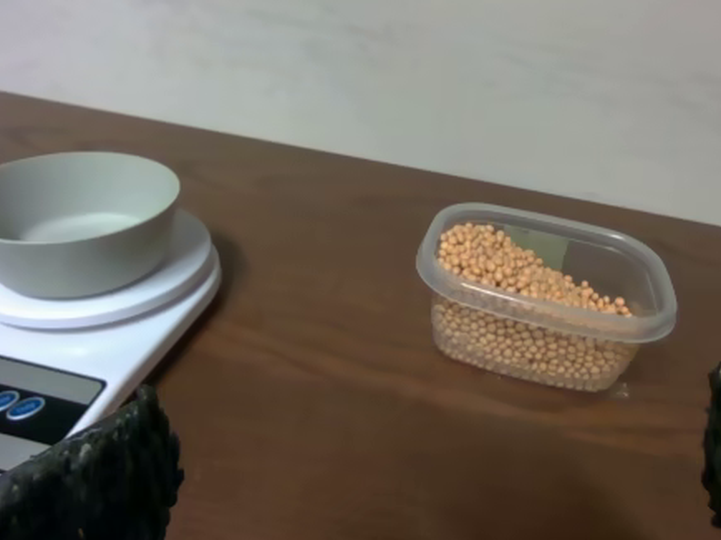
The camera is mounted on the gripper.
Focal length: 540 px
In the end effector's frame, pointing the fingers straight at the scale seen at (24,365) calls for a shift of 0.213 metres left and 0.103 metres down.
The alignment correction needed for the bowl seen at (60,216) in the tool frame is 0.249 metres left and 0.060 metres down.
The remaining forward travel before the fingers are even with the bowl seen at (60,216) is 0.263 metres.
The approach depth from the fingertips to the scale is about 0.156 metres.
